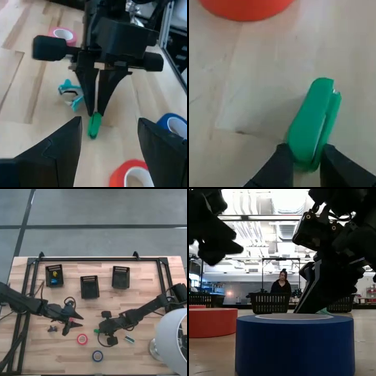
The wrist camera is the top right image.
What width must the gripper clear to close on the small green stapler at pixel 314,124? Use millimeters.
Something like 15 millimeters.
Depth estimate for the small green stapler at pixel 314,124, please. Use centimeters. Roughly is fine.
I'd say 11 centimeters.
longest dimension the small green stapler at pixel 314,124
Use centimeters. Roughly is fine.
That's around 4 centimeters.
